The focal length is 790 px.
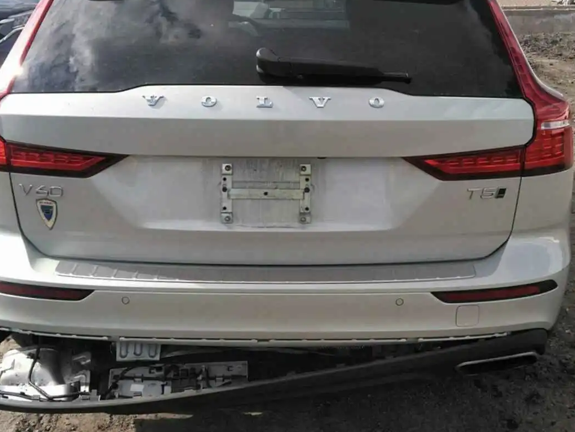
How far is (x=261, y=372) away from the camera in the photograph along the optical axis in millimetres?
2723

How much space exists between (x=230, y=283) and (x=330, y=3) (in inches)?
41.2

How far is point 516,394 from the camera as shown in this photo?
3594mm

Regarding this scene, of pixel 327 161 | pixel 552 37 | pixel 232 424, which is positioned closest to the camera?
pixel 327 161

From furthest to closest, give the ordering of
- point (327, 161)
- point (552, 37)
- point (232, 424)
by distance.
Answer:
1. point (552, 37)
2. point (232, 424)
3. point (327, 161)

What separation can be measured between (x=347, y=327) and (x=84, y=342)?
34.4 inches

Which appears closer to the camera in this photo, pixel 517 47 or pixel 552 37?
pixel 517 47

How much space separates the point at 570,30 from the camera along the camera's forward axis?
1776 centimetres

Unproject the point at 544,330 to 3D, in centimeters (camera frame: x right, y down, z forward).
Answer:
(87, 39, 266)

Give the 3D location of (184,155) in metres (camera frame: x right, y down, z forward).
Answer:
(-0.32, -0.19, 2.44)

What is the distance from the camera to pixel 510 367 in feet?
8.89

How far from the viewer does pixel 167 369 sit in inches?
107

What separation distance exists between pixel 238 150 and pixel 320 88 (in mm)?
331

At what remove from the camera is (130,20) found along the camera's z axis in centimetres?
266

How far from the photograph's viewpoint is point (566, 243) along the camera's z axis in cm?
273

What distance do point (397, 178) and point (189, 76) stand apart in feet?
2.44

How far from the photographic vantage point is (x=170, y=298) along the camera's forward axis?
248 cm

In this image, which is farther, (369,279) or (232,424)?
(232,424)

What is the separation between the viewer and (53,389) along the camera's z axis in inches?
104

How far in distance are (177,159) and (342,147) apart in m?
0.51

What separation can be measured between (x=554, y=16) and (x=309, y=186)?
668 inches

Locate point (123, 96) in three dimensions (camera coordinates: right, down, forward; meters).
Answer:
(-0.51, -0.37, 2.47)

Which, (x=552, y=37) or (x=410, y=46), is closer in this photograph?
(x=410, y=46)
